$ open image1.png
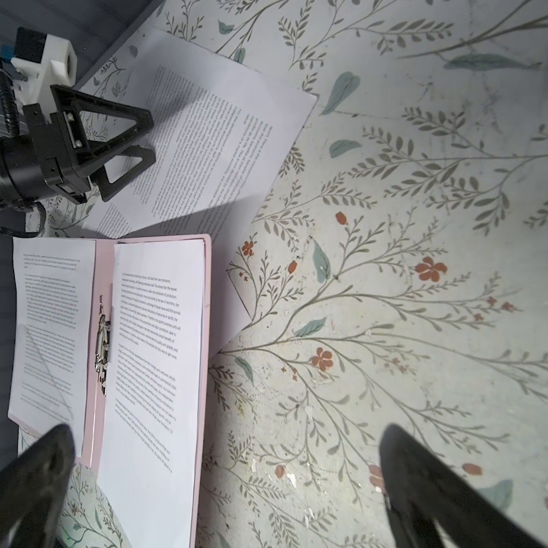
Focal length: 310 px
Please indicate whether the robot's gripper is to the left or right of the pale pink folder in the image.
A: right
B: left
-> A
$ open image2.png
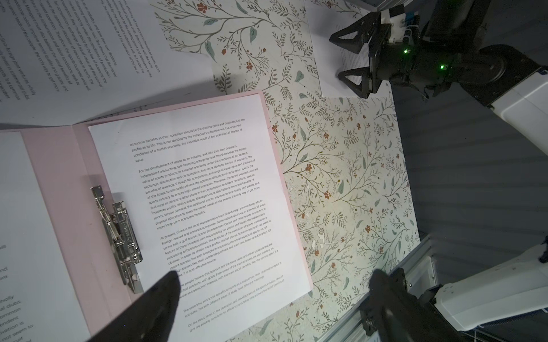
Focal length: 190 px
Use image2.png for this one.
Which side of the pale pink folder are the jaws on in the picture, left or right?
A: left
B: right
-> B
